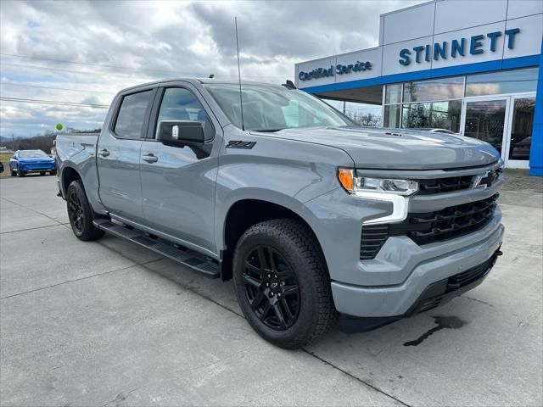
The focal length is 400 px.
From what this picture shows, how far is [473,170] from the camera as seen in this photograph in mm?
2479

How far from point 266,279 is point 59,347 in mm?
1504

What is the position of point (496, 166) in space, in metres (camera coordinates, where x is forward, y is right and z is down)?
(2.83, 1.58, -0.26)

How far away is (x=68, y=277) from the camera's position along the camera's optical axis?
13.6ft

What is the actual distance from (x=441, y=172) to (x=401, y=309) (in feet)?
2.61

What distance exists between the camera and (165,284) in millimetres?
3908

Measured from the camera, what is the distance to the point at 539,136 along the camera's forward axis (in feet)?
39.4

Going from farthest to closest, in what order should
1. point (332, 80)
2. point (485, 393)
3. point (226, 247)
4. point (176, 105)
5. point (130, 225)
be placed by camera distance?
point (332, 80) → point (130, 225) → point (176, 105) → point (226, 247) → point (485, 393)

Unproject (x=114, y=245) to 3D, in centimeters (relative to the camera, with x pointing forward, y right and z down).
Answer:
(530, -206, 55)

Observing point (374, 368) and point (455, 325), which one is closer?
point (374, 368)

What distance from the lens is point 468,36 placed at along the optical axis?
1373 centimetres

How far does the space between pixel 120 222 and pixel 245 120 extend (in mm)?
2444

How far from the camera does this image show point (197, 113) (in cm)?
334

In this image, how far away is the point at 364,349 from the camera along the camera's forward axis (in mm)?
2744

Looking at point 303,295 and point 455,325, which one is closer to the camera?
point 303,295

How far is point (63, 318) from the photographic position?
321 cm

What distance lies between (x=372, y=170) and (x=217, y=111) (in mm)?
1452

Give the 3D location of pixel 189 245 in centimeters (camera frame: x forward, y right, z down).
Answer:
(343, -70, 36)

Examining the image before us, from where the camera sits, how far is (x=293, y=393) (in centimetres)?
228

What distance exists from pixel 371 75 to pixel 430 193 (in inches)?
659

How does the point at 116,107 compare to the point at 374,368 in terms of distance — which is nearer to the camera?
the point at 374,368

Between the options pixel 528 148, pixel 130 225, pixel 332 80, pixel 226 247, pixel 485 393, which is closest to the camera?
pixel 485 393

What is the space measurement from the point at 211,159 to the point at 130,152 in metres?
1.39
